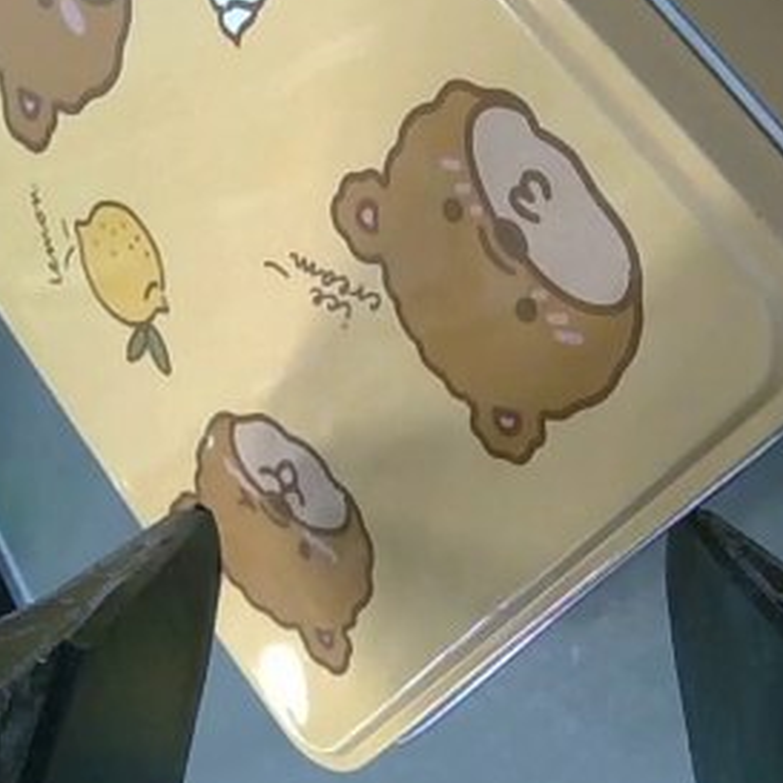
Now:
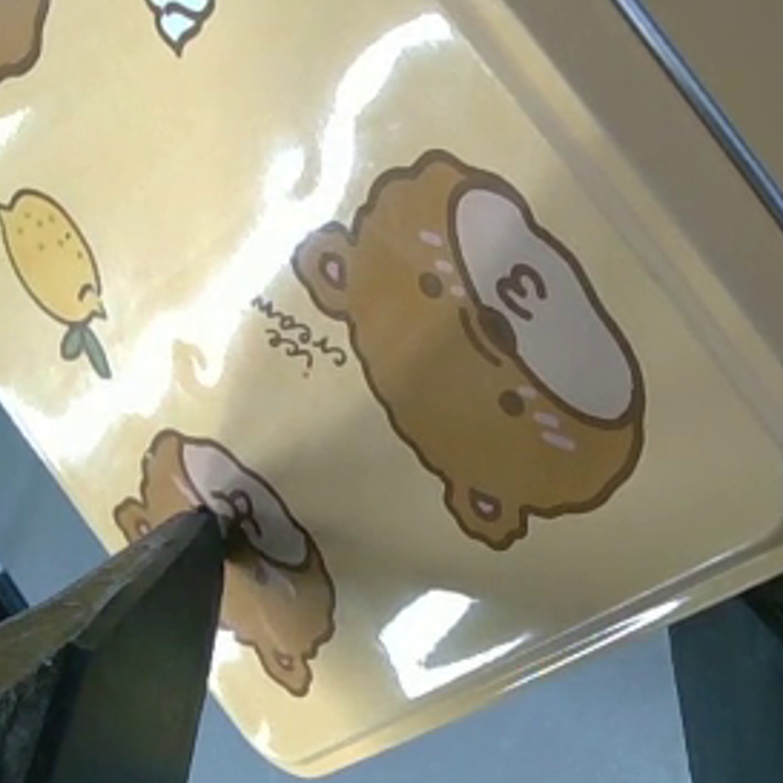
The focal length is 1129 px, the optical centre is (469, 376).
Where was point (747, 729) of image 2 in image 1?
on the gripper
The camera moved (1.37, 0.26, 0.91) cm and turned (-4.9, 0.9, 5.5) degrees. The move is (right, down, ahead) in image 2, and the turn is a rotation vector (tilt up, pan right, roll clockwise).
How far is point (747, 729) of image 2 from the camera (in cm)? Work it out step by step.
Match in image 1: it moves with the camera, so can't triangulate
Depth: about 10.9 cm
